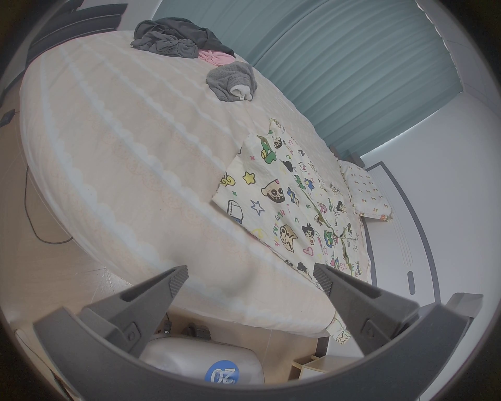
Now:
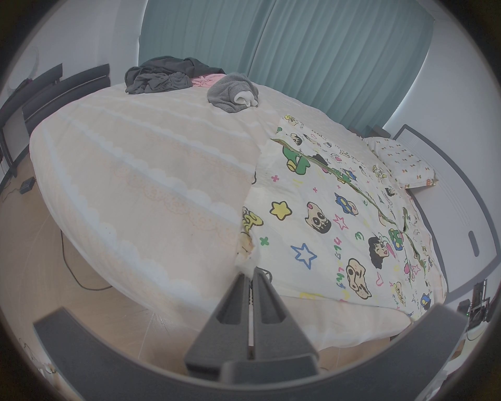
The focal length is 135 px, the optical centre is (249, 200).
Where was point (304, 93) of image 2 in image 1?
[303, 99]
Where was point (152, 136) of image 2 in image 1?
[142, 108]
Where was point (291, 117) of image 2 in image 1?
[275, 121]
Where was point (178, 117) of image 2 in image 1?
[171, 91]
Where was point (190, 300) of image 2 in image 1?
[150, 260]
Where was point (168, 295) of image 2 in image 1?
[134, 253]
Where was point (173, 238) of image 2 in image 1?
[144, 209]
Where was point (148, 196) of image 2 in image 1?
[129, 168]
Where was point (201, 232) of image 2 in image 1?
[168, 208]
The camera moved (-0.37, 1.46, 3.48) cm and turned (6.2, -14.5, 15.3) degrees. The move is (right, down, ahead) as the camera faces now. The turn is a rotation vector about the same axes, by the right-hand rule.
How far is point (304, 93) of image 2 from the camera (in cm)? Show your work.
Same point in image 1: (303, 99)
Lens distortion: too large to triangulate
Estimated depth ≈ 114.7 cm
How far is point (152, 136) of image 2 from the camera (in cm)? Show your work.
Same point in image 1: (142, 108)
Lens distortion: too large to triangulate
Estimated depth ≈ 16.3 cm
